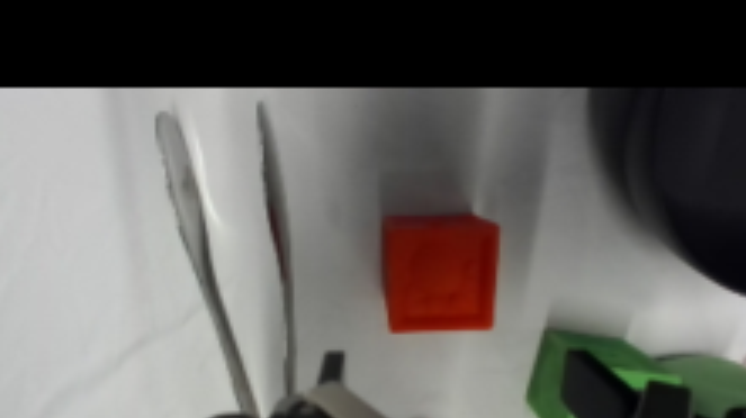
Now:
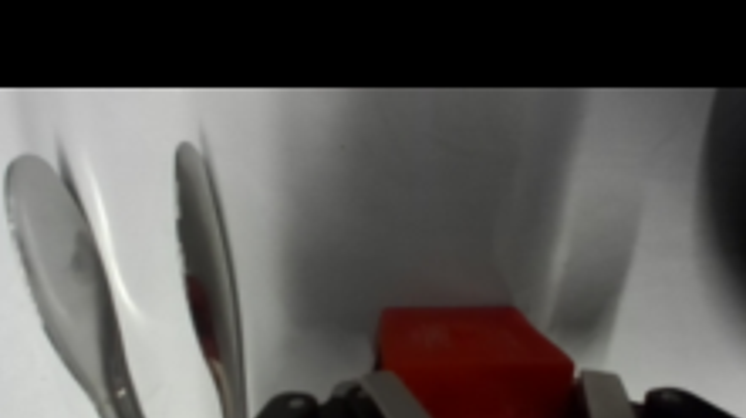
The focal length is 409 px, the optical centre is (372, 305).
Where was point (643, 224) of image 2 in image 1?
[554, 153]
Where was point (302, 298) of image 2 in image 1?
[331, 210]
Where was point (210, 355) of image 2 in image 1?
[276, 241]
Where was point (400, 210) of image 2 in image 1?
[394, 147]
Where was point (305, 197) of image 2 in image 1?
[333, 139]
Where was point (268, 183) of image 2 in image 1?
[308, 131]
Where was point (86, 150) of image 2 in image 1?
[191, 111]
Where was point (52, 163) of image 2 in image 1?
[168, 120]
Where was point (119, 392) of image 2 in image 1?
[209, 278]
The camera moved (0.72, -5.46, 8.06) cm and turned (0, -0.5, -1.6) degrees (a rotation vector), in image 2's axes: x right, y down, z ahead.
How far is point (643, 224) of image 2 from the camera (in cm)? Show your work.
Match in image 1: (554, 153)
Lens distortion: small
With the camera's turn undone = (554, 153) rotated by (0, 0.5, 1.6) degrees = (562, 158)
Disparity in x = 562 - 643 = -81 px
Pixels from centre = 562 - 372 = 190 px
Depth = (focal length * move right - pixels from centre * move ahead) / disparity = (409 * 0.72 - 190 * 8.06) / (-81) = (294.48 - 1531.4) / (-81) = -1236.92 / (-81) = 15.3 cm
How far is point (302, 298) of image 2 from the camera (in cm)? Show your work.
Match in image 1: (331, 210)
Lens distortion: small
With the camera's turn undone = (331, 210) rotated by (0, 0.5, 1.6) degrees = (337, 209)
Disparity in y = 209 - 298 = -89 px
Pixels from centre = 209 - 305 = -96 px
Depth = (focal length * move down - pixels from centre * move ahead) / disparity = (409 * (-5.46) - (-96) * 8.06) / (-89) = (-2233.14 - (-773.76)) / (-89) = -1459.38 / (-89) = 16.4 cm
